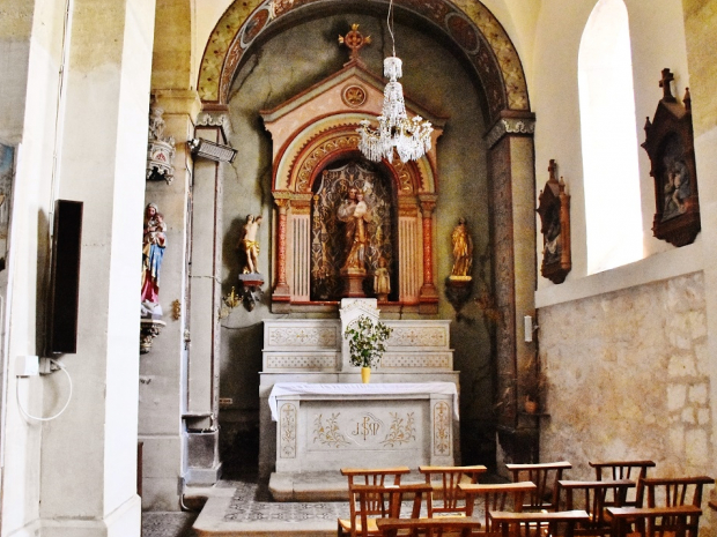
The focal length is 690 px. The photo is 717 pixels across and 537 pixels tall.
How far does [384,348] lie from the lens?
26.9 ft

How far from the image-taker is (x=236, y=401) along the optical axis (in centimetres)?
857

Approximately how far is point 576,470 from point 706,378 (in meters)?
2.44

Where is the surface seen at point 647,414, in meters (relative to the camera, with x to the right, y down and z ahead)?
(2.24, 1.13, 5.41)

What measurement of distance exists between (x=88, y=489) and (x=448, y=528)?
1.87 meters

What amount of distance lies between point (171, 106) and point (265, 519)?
444cm

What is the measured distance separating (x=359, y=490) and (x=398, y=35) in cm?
724

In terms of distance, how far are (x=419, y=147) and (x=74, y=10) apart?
165 inches

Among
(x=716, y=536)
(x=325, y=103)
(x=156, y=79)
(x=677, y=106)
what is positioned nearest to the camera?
(x=716, y=536)

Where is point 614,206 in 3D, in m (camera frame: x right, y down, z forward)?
(2.47, -0.60, 6.73)

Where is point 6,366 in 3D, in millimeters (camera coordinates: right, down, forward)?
(-1656, 462, 3205)

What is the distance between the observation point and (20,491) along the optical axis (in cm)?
340

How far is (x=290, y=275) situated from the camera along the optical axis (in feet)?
29.2

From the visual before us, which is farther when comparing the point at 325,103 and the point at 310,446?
the point at 325,103

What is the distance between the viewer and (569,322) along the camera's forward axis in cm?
706

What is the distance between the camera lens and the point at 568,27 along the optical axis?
23.9 ft

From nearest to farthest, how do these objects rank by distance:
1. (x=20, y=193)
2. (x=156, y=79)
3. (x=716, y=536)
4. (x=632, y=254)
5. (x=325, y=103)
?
(x=20, y=193)
(x=716, y=536)
(x=632, y=254)
(x=156, y=79)
(x=325, y=103)

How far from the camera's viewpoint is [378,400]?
751cm

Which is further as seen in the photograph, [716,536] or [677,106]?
[677,106]

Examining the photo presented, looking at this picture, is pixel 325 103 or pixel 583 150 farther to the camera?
pixel 325 103

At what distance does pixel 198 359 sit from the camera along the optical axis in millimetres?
7741

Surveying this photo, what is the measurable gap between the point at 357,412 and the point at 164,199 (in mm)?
3103

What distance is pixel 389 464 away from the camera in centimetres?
746
